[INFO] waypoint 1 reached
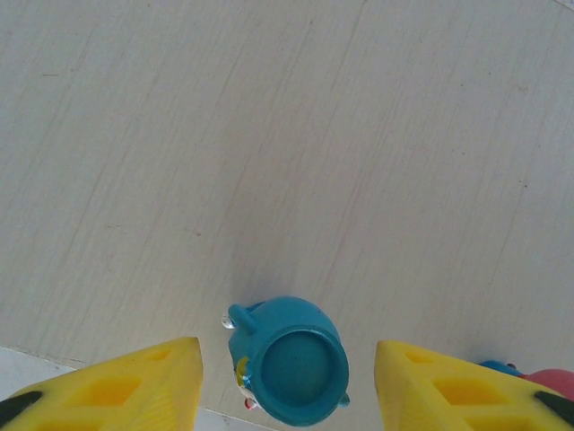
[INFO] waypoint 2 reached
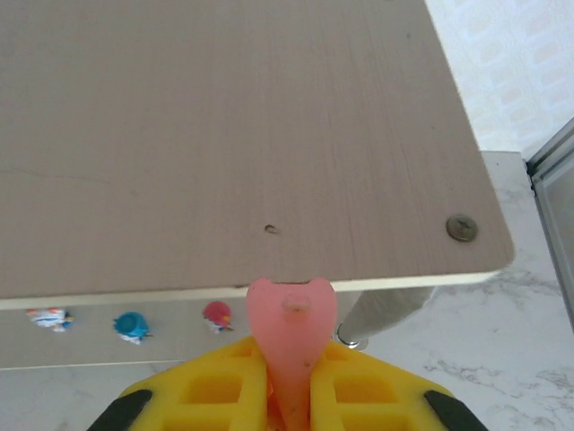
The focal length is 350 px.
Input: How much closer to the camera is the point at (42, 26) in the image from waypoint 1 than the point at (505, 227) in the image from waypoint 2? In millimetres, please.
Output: 33 millimeters
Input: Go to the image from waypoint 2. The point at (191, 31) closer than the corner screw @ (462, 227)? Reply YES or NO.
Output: NO
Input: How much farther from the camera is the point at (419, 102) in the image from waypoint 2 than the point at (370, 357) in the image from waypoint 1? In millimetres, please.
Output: 45 millimeters
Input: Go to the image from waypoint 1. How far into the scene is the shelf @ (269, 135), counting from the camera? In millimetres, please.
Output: 123 millimeters
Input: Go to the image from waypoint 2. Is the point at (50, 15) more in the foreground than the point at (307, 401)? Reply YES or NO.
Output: NO
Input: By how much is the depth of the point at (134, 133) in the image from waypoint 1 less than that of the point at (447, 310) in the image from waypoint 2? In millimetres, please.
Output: 360 millimeters
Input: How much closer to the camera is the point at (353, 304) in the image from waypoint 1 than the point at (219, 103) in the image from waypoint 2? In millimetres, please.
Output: 45 millimeters
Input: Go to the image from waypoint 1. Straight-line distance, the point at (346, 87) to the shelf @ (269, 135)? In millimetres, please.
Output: 34 millimeters
